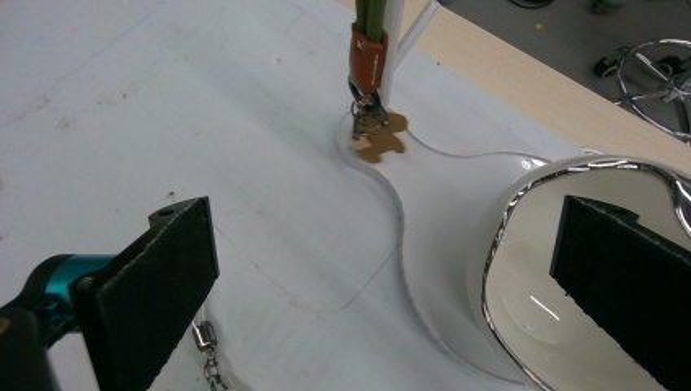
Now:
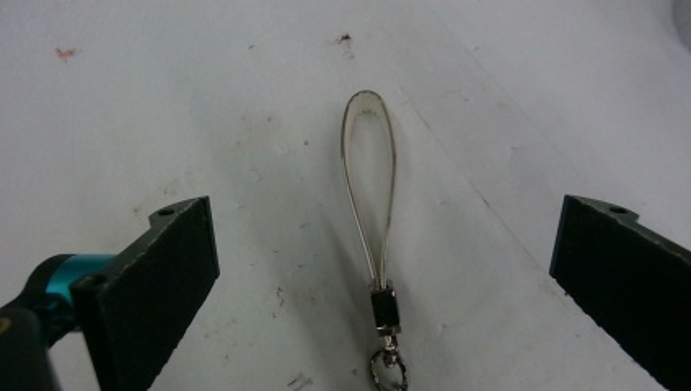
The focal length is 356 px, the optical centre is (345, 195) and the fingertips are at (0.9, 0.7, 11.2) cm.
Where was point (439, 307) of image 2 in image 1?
[238, 327]
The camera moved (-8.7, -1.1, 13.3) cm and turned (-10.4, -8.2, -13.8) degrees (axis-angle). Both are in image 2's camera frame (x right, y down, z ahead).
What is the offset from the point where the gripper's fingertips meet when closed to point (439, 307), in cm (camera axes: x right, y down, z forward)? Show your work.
Match in image 1: (238, 327)
Lens distortion: small
With the camera's turn undone = (238, 327) rotated by (10.4, 8.2, 13.8) degrees = (276, 234)
Shift in x = 276 − 439 = -163 px
Pixels from centre = 276 − 345 = -69 px
Depth = (focal length × move right − pixels from centre × move ahead) / shift = (356 × (-8.7) − (-69) × 13.3) / (-163) = (-3097.2 − (-917.7)) / (-163) = -2179.5 / (-163) = 13.4 cm
Right of the camera = (x − centre x) × depth / focal length = (439 − 345) × 13.4 / 356 = 3.5 cm
Down from the camera = (y − centre y) × depth / focal length = (307 − 195) × 13.4 / 356 = 4.2 cm
Offset = (right, down, depth) − fingertips = (3.5, 4.2, 13.4) − (0.9, 0.7, 11.2) = (2.6, 3.5, 2.2) cm
Would the fingertips close on that exact spot? no
